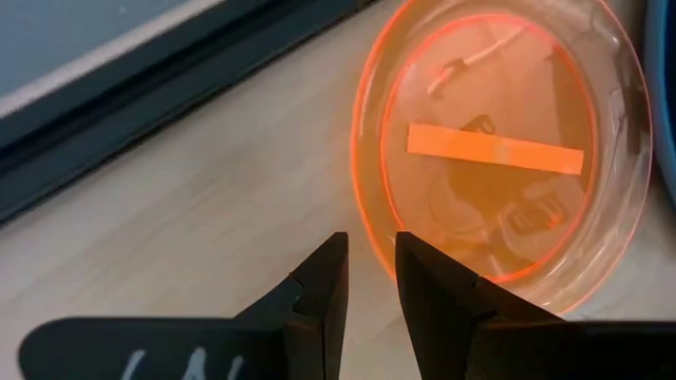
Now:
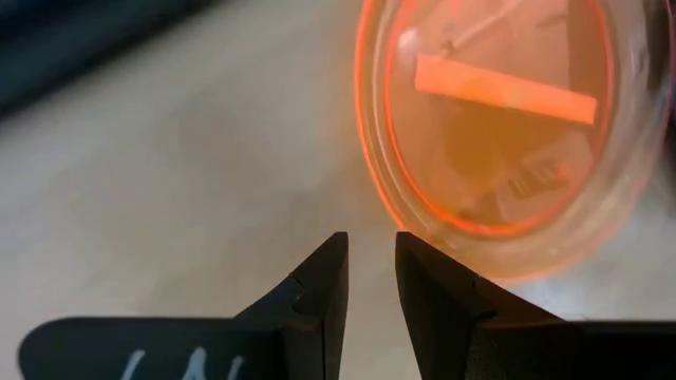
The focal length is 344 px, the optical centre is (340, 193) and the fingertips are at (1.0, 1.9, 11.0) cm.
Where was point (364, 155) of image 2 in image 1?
[359, 210]
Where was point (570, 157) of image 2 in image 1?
[561, 208]
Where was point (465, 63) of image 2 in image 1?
[455, 129]
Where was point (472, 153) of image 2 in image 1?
[465, 206]
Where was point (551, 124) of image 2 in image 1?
[542, 174]
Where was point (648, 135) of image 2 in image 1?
[632, 190]
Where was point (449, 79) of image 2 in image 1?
[441, 143]
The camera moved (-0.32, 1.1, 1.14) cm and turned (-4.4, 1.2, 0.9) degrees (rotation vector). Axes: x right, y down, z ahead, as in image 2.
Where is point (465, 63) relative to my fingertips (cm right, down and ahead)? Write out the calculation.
Same point in image 1: (455, 129)
Lens distortion: small
Without the rotation = (455, 129) rotated by (4.4, -1.2, -0.9) degrees = (448, 100)
Disparity in y = 100 - 63 = 37 px
Pixels from centre = 100 - 193 = -93 px
Depth = (focal length * move down - pixels from centre * move ahead) / disparity = (344 * 1.1 - (-93) * 1.14) / 37 = (378.4 - (-106.02)) / 37 = 484.42 / 37 = 13.1 cm
Right of the camera = (x - centre x) * depth / focal length = (465 - 340) * 13.1 / 344 = 4.8 cm
Down from the camera = (y - centre y) * depth / focal length = (63 - 193) * 13.1 / 344 = -5.0 cm
Offset = (right, down, depth) - fingertips = (4.8, -5.0, 13.1) - (1.0, 1.9, 11.0) = (3.8, -6.9, 2.1) cm
Between the fingers? no
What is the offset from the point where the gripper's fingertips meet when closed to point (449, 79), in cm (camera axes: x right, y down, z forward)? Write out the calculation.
Same point in image 1: (441, 143)
Lens distortion: small
Without the rotation = (441, 143) rotated by (4.4, -1.2, -0.9) degrees = (434, 114)
Disparity in y = 114 - 79 = 35 px
Pixels from centre = 114 - 193 = -79 px
Depth = (focal length * move down - pixels from centre * move ahead) / disparity = (344 * 1.1 - (-79) * 1.14) / 35 = (378.4 - (-90.06)) / 35 = 468.46 / 35 = 13.4 cm
Right of the camera = (x - centre x) * depth / focal length = (449 - 340) * 13.4 / 344 = 4.2 cm
Down from the camera = (y - centre y) * depth / focal length = (79 - 193) * 13.4 / 344 = -4.4 cm
Offset = (right, down, depth) - fingertips = (4.2, -4.4, 13.4) - (1.0, 1.9, 11.0) = (3.2, -6.3, 2.4) cm
Between the fingers? no
